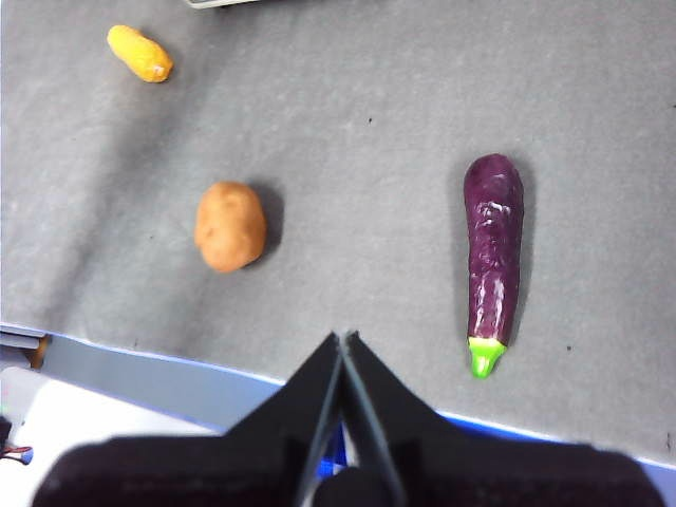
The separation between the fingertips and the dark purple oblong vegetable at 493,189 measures 25.1 cm.
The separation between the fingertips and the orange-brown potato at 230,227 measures 31.2 cm.
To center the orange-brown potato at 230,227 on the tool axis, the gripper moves 10.3 cm to the left and 6.1 cm down.
